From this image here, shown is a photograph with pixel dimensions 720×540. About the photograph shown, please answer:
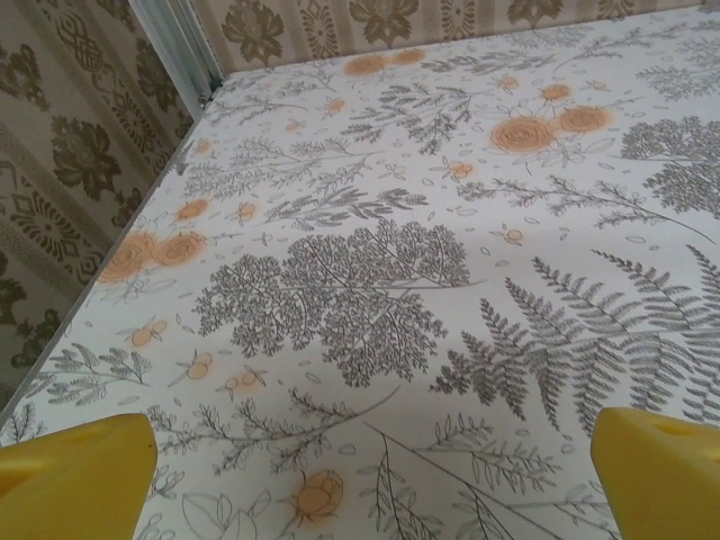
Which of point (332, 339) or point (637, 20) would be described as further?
point (637, 20)

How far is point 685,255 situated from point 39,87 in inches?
17.42

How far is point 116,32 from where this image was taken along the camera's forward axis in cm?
40.5

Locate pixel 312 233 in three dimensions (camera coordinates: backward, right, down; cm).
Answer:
(-27.5, -3.2, -2.3)

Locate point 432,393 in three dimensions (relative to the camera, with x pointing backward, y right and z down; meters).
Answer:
(-0.193, 0.030, 0.054)

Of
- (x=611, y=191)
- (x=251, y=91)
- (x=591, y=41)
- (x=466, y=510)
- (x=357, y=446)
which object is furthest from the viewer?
(x=251, y=91)

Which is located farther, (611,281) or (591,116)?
(591,116)

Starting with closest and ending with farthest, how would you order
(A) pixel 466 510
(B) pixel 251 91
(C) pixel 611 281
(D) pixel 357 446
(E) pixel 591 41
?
1. (A) pixel 466 510
2. (D) pixel 357 446
3. (C) pixel 611 281
4. (E) pixel 591 41
5. (B) pixel 251 91

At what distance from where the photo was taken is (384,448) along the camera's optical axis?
0.598ft

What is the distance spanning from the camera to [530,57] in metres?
0.357

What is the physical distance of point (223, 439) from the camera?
19.9 centimetres

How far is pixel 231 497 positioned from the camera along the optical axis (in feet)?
0.597

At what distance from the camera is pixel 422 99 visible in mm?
349

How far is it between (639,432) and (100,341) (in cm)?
26.8

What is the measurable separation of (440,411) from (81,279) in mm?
323

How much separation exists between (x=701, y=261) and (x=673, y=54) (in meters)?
0.202

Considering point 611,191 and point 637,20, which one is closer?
point 611,191

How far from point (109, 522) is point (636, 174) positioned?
28.5cm

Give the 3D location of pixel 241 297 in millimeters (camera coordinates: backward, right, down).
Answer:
(-253, -71, 15)

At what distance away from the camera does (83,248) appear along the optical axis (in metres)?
0.365

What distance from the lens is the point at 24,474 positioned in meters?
0.069

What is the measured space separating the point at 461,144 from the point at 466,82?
8.3 centimetres

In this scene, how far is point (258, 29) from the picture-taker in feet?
1.527
